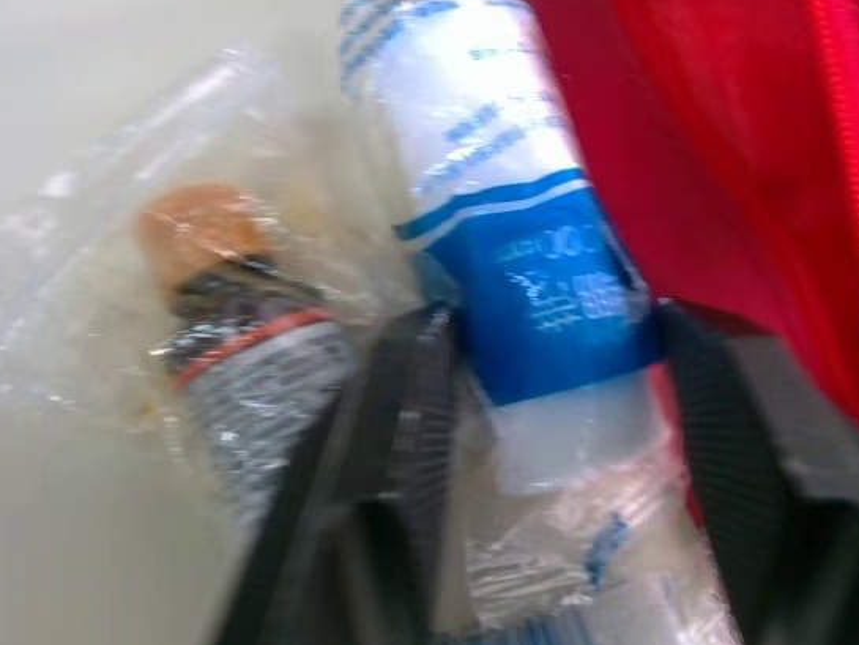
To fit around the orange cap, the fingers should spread 2 centimetres.
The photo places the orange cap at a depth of 11 centimetres.
